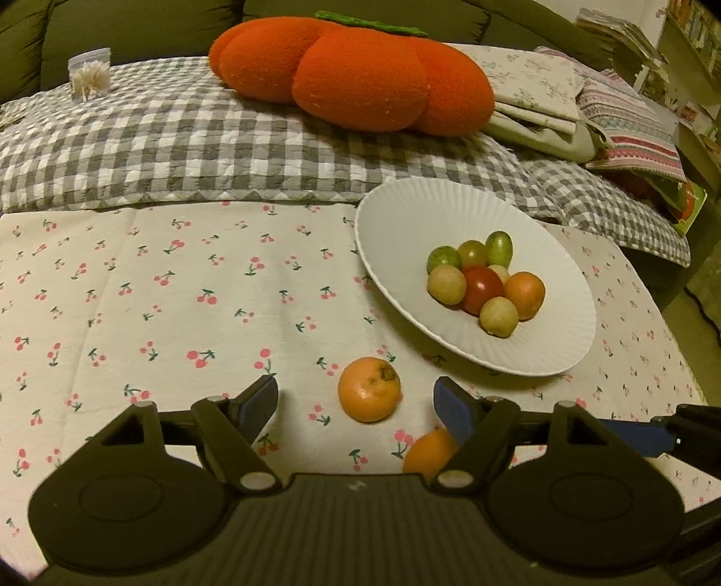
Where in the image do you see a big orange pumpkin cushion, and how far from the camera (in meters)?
(355, 75), 0.242 meters

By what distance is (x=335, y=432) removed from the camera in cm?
17.1

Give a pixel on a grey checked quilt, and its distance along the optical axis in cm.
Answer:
[180,144], 25.4 cm

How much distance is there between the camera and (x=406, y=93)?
0.262 meters

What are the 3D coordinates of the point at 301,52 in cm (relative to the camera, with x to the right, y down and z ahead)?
(-5.0, -22.9, 24.2)

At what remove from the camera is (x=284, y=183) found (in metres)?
0.281

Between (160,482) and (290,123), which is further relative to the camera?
(290,123)

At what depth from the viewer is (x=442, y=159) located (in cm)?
33.7

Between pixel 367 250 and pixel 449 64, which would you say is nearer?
pixel 367 250

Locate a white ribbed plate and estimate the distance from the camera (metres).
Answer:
(532,347), 0.209 metres

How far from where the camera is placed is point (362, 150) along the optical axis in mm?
309

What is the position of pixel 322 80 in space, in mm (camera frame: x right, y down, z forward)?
(-29, -191, 242)

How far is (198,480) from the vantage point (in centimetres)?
5.5

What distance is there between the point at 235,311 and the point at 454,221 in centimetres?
21.0

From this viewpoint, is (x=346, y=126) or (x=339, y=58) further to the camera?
(x=346, y=126)

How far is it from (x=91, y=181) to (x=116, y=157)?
3.4 cm

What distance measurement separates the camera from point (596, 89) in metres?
0.439

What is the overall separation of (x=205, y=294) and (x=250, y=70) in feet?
0.707

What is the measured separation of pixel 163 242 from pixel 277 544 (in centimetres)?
25.9

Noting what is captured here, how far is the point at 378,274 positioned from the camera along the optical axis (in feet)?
0.669
